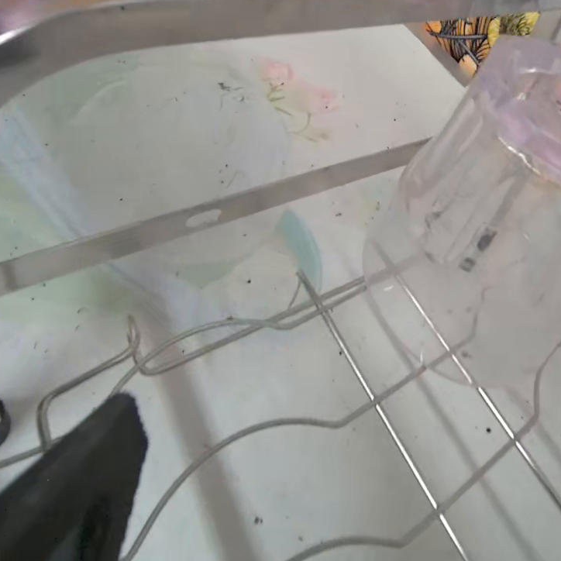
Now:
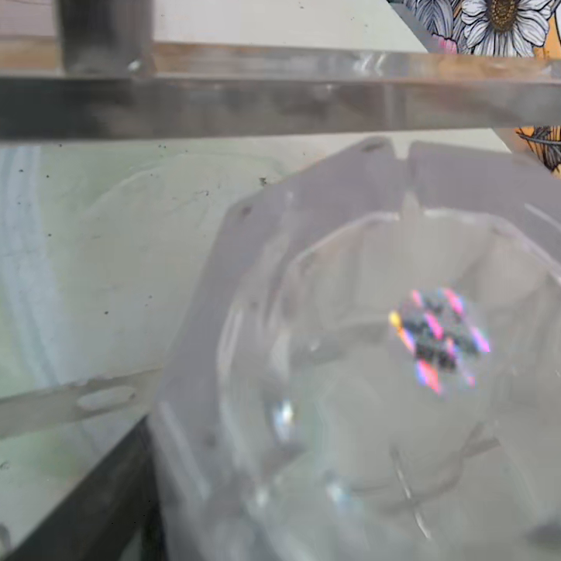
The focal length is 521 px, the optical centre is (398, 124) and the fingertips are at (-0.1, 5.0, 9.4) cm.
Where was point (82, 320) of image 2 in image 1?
[102, 206]
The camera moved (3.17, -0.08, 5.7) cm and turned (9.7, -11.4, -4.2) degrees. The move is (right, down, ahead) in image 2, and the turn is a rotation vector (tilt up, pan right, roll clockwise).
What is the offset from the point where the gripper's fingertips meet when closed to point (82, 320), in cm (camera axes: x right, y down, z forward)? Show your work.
Same point in image 1: (102, 206)
Lens distortion: small
Corrected for the turn = (102, 206) rotated by (-9.7, 11.4, 4.2) degrees = (211, 271)
Disparity in x = 211 - 82 = 129 px
Pixels from centre = 211 - 398 = -187 px
Depth = (focal length * move right - pixels from centre * move ahead) / disparity = (521 * 3.17 - (-187) * 5.7) / 129 = (1651.57 - (-1065.9)) / 129 = 2717.47 / 129 = 21.1 cm
Right of the camera ≈ -12.8 cm
Down from the camera ≈ 7.4 cm
From the fingertips = (right, down, depth) - fingertips = (-12.8, 7.4, 21.1) - (-0.1, 5.0, 9.4) = (-12.7, 2.4, 11.7) cm
Between the fingers? no
